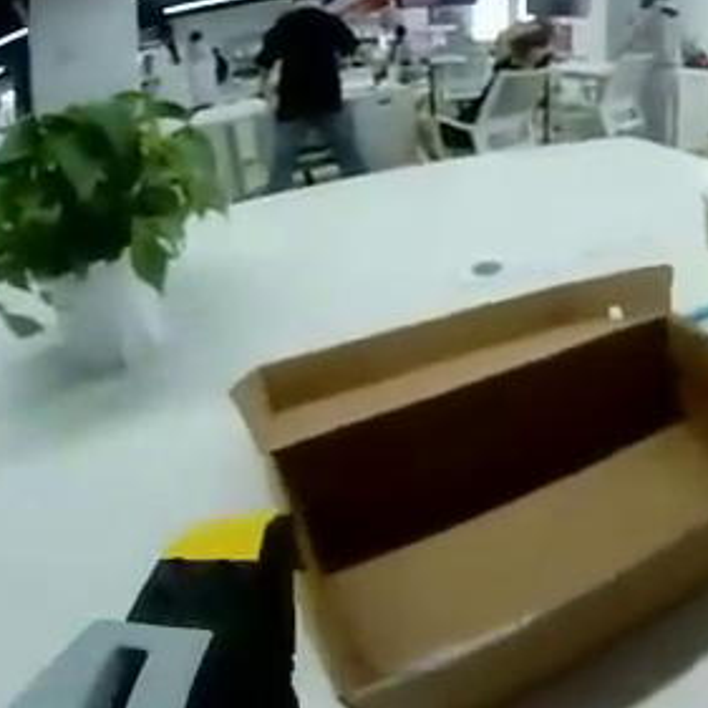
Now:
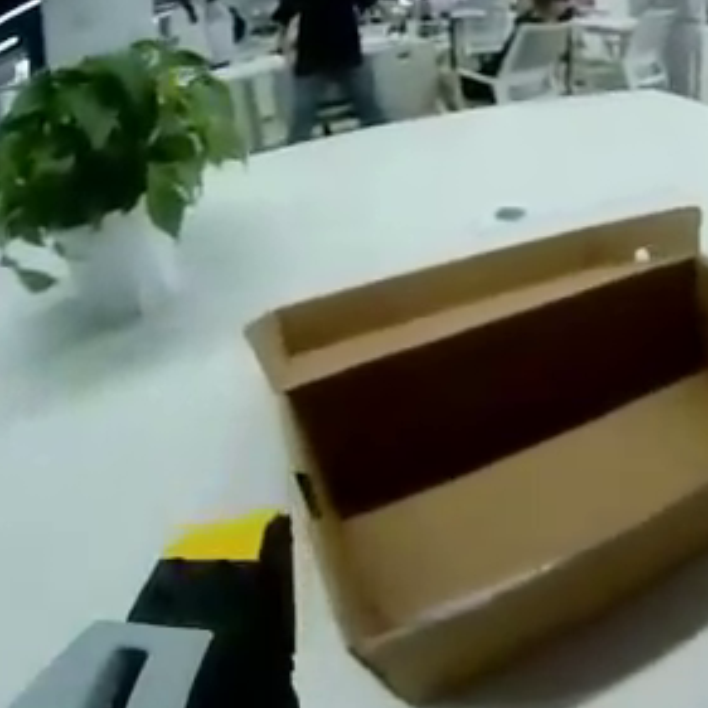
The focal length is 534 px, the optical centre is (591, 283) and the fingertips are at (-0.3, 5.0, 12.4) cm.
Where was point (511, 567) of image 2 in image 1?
[494, 620]
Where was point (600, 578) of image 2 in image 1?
[577, 631]
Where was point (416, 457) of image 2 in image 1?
[400, 513]
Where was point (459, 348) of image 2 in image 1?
[441, 409]
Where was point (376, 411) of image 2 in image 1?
[360, 471]
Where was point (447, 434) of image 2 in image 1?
[429, 491]
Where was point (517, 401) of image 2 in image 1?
[497, 459]
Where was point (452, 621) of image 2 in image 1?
[437, 672]
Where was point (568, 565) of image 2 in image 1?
[546, 619]
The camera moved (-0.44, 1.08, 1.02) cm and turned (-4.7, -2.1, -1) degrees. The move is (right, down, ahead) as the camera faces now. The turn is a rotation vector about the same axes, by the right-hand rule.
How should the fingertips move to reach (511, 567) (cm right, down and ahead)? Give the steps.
Same point in image 1: (494, 620)
Lens distortion: too large to triangulate
Depth ~ 25.5 cm
Right of the camera ~ -4.3 cm
Down from the camera ~ 15.2 cm
From the fingertips = (right, down, depth) - fingertips = (-4.3, 15.2, 25.5) - (-0.3, 5.0, 12.4) = (-4.0, 10.2, 13.1) cm
If I closed now, would that point be between the fingertips? no
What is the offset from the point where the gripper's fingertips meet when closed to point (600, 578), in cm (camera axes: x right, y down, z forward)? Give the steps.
Same point in image 1: (577, 631)
Lens distortion: too large to triangulate
Depth ~ 20.1 cm
Right of the camera ~ 0.4 cm
Down from the camera ~ 12.4 cm
From the fingertips = (right, down, depth) - fingertips = (0.4, 12.4, 20.1) - (-0.3, 5.0, 12.4) = (0.7, 7.4, 7.7) cm
If I closed now, would that point be between the fingertips? no
